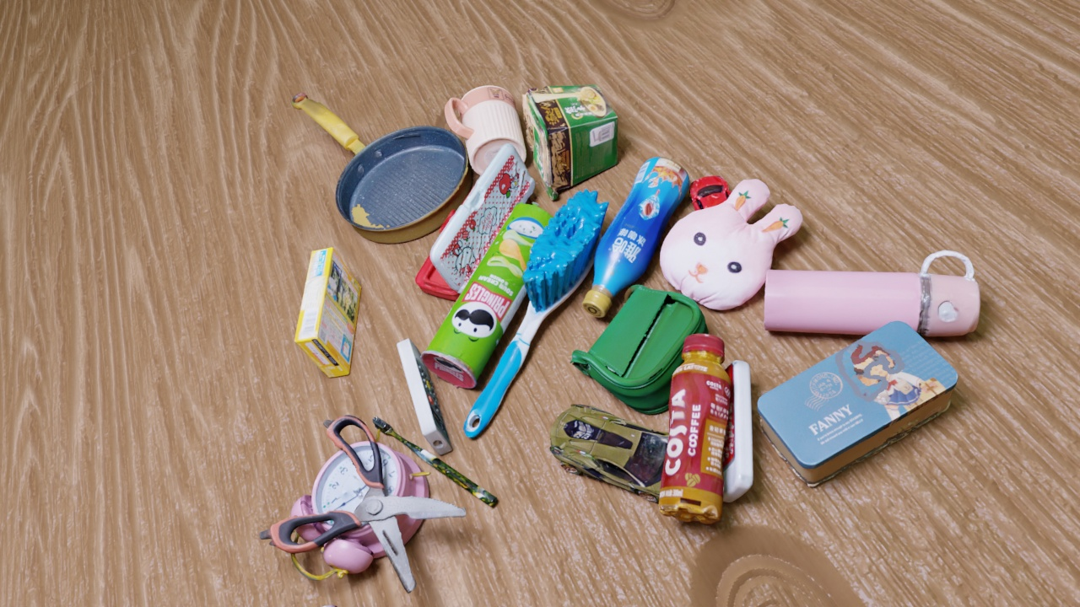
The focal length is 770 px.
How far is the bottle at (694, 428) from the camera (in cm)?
73.5
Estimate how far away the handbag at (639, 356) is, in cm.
83.3
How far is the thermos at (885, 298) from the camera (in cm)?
78.6
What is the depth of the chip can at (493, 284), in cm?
92.1
